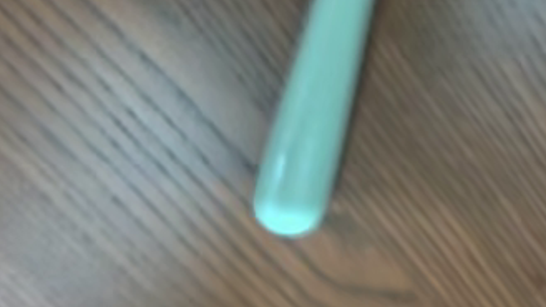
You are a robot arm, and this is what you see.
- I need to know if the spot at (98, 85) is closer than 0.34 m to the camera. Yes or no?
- Yes.
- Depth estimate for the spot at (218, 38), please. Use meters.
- 0.150 m.
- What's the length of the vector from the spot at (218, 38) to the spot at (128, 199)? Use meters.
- 0.065 m.
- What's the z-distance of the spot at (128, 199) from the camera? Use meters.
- 0.181 m.
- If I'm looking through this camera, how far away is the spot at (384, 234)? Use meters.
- 0.169 m.
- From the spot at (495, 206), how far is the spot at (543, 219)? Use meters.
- 0.015 m.
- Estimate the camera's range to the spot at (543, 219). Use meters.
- 0.156 m.
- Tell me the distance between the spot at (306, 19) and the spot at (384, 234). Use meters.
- 0.072 m.
